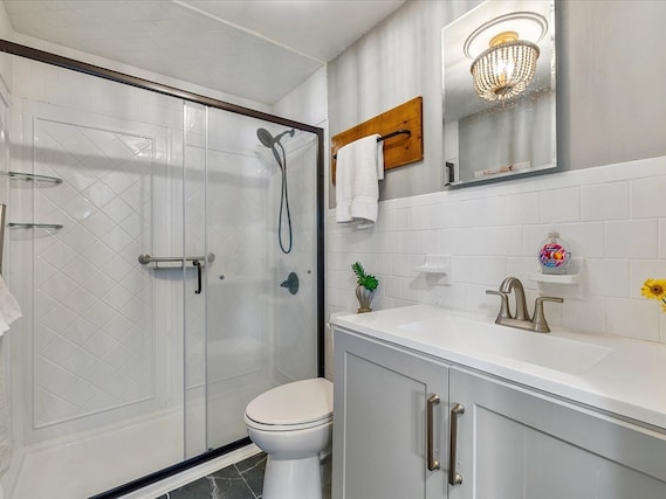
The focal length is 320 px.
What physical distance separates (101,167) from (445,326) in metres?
2.12

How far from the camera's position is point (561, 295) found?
1.03m

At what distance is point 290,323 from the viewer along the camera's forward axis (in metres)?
2.12

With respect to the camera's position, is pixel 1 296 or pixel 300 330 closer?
pixel 1 296

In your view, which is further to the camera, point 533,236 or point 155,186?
point 155,186

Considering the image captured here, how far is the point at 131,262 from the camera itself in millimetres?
2073

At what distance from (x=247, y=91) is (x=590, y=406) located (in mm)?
2593

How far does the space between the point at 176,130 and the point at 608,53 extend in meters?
2.21

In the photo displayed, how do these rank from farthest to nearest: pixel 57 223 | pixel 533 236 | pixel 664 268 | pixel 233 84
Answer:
1. pixel 233 84
2. pixel 57 223
3. pixel 533 236
4. pixel 664 268

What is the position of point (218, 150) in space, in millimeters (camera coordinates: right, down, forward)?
(-659, -572, 1880)

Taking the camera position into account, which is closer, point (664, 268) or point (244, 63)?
point (664, 268)

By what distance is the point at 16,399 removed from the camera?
169 cm

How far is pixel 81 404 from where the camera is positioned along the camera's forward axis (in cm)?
192

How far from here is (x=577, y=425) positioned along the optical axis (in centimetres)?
58

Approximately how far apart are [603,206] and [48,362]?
8.70 feet

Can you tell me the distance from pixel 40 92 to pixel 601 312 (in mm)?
2744

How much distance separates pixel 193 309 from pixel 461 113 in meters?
1.70

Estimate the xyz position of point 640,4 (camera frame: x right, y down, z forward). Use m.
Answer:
(0.85, -0.68, 0.88)

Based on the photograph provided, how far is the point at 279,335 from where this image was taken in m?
2.12

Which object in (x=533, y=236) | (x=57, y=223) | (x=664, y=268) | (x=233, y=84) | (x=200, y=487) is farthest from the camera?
(x=233, y=84)

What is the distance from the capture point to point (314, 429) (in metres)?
1.29

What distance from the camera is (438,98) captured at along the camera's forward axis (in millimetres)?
1408

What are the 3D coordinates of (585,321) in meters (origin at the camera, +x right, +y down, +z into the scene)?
(0.77, 0.22, 0.98)
